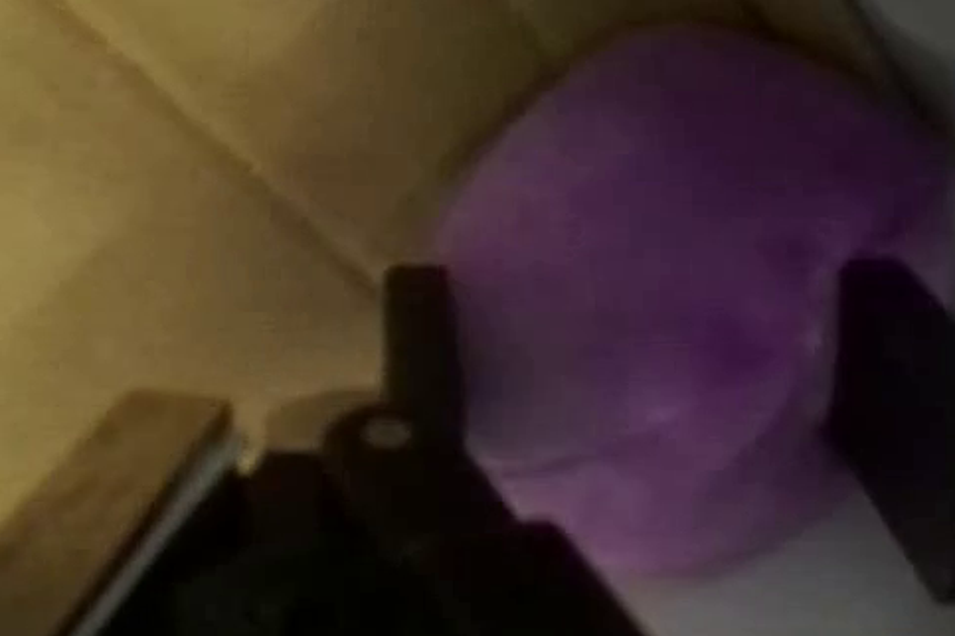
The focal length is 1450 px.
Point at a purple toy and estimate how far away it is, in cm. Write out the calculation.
Position in the image: (665, 204)
Opposite edges: (460, 178), (833, 387)
Span in the image = sqrt((833 - 460)^2 + (387 - 178)^2) = 428 px
True span: about 4.9 cm
Depth = focal length * true span / span in the image = 1450 * 4.9 / 428 = 16.6 cm
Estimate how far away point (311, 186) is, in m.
0.19
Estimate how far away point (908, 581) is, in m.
0.16
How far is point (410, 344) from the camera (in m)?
0.15
